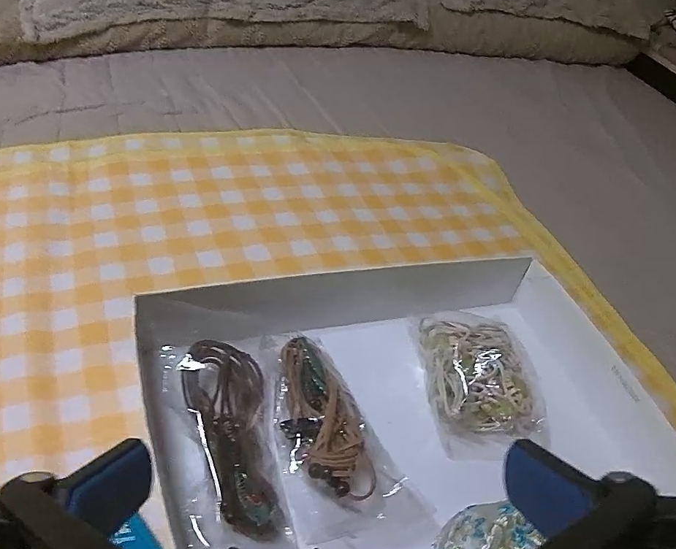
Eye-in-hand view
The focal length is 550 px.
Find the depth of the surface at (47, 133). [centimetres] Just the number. 50.5
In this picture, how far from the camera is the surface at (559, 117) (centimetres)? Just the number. 85.1
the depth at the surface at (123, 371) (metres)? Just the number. 0.318
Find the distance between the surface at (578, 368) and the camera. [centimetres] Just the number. 38.6
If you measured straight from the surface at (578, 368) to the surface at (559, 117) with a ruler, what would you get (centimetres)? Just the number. 60.8
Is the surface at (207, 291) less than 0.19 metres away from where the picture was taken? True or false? false
